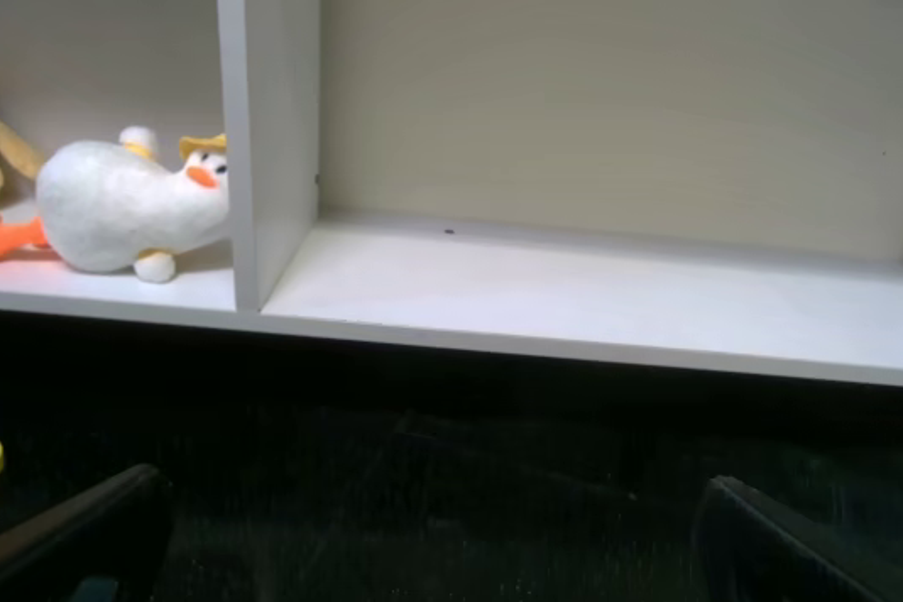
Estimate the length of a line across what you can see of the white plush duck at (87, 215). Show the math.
True size: about 7.3 cm
Endpoints: (82, 270), (94, 142)
Size in pixels = sqrt((94 - 82)^2 + (270 - 142)^2) = 129 px
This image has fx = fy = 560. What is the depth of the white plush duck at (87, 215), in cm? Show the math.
Distance = focal length * true size / size in pixels = 560 * 7.3 / 129 = 31.7 cm
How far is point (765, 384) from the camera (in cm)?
46.1
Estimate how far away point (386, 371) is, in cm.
43.1
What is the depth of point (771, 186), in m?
0.470
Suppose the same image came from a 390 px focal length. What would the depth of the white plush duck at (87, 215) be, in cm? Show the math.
Distance = focal length * true size / size in pixels = 390 * 7.3 / 129 = 22.1 cm
